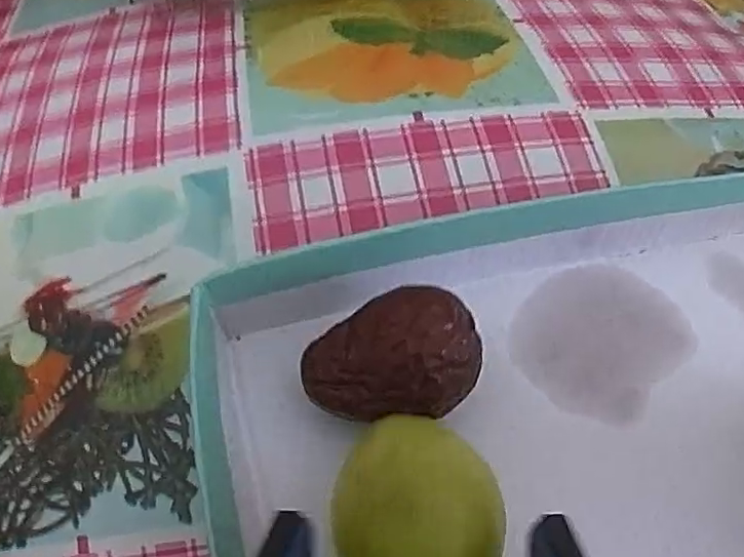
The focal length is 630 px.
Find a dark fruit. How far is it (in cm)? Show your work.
Pixel: (412, 350)
Edge pixels: (302, 358), (481, 348)
Size in the image = sqrt((481 - 302)^2 + (358 - 348)^2) = 179 px
Real size ≈ 4.4 cm
Distance = focal length * real size / size in the image = 630 * 4.4 / 179 = 15.5 cm
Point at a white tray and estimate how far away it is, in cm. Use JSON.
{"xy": [708, 503], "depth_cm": 16.2}
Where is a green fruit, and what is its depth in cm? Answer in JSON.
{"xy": [417, 512], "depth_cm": 12.3}
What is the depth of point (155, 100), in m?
0.205
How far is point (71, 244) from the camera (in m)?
0.182
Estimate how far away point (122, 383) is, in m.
0.167
